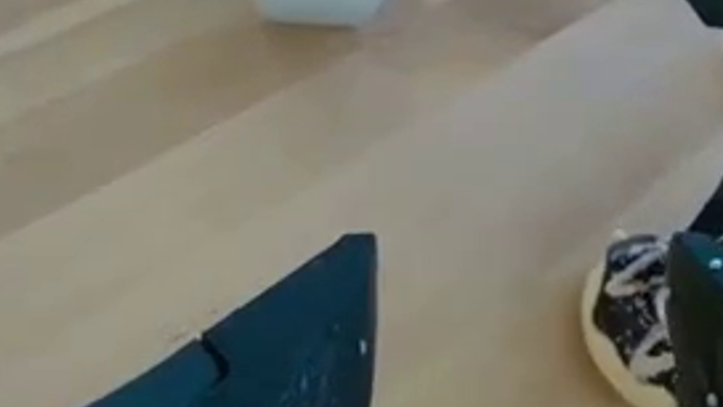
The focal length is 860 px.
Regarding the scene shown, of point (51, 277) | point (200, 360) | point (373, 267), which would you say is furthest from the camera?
point (51, 277)

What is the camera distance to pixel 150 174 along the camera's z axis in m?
0.384

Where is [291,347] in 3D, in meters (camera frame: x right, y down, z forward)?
(-0.006, 0.012, 0.074)

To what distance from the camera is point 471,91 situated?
43.4 centimetres

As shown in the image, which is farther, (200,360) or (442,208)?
(442,208)

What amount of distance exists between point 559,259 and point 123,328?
0.191 metres

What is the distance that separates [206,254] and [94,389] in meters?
0.068

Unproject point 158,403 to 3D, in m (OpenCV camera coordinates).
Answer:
(-0.015, 0.014, 0.066)

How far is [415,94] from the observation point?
1.404ft

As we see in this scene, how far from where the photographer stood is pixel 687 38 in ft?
1.565

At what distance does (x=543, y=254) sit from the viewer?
0.395 m

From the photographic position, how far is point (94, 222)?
37.0 cm

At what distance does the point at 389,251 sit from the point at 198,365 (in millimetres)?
314

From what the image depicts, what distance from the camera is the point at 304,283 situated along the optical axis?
8.9 centimetres

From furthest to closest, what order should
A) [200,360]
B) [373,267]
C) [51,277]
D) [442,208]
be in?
[442,208] → [51,277] → [373,267] → [200,360]

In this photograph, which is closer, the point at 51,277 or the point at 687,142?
the point at 51,277

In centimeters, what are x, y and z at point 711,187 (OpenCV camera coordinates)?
(17.8, -0.8, 42.8)

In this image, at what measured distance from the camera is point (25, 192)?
37.1 centimetres

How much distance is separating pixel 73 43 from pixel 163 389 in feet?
1.226

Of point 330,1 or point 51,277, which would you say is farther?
point 330,1

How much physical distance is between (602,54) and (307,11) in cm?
16.5

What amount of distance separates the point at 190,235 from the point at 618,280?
182mm

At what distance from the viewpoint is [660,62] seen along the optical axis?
1.523 feet
